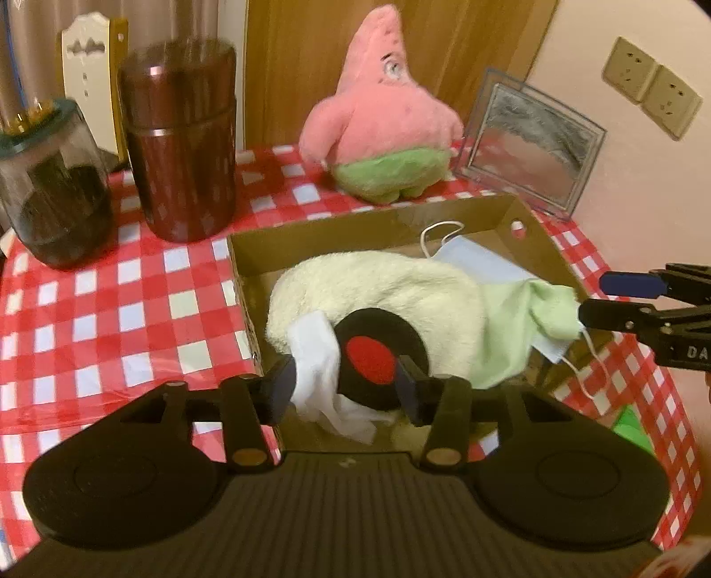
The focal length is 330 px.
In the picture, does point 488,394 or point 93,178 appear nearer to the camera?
point 488,394

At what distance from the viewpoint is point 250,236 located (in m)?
0.267

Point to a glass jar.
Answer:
(53, 196)

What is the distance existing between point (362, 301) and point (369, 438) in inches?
3.96

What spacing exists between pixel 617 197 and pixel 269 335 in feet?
1.796

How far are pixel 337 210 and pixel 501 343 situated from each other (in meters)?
0.237

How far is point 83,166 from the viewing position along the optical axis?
9.55 inches

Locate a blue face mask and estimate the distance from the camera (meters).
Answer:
(480, 258), 0.315 meters

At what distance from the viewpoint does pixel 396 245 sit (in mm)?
356

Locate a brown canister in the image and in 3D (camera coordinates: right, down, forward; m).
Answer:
(182, 147), at (-0.142, -0.116, 0.244)

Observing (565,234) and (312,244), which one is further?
(565,234)

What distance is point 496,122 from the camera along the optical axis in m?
0.403

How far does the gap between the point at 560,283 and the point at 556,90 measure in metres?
0.386

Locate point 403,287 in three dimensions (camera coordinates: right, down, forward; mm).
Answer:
(43, 5, 248)

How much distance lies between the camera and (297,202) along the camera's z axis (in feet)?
1.252

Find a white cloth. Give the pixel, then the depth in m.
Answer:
(316,369), 0.200 m

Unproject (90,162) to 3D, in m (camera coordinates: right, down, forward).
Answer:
(-0.268, -0.124, 0.252)

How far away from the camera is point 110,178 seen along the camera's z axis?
14.13 inches

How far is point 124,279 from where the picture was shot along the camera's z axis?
11.13 inches

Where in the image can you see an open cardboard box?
[356,222]

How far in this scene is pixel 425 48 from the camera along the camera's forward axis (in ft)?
1.266

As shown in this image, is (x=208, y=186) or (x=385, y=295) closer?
(x=385, y=295)

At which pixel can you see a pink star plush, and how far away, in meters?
[382,125], 0.317 meters
